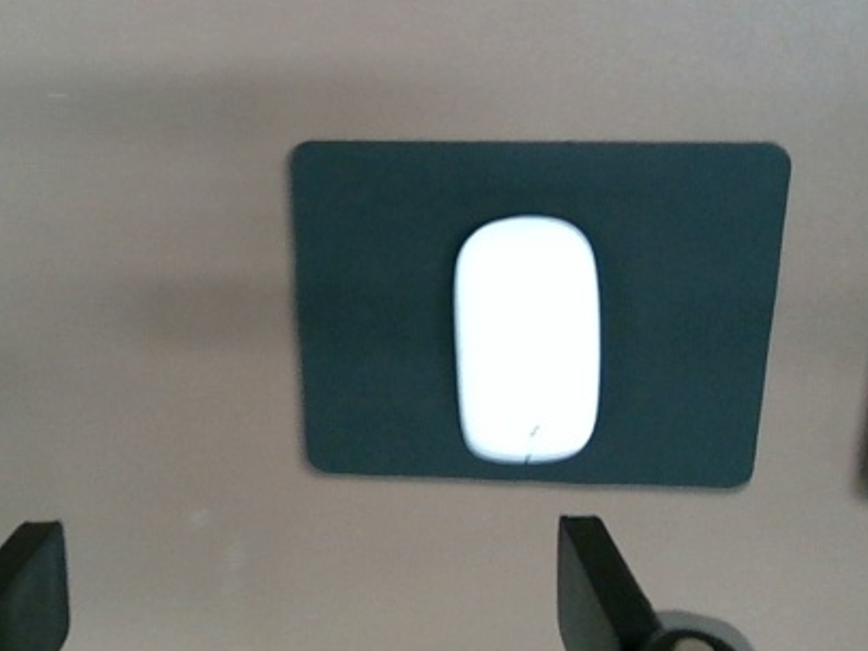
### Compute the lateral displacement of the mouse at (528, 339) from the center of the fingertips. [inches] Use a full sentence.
The side offset from the fingertips to the mouse at (528, 339) works out to 3.0 inches to the right.

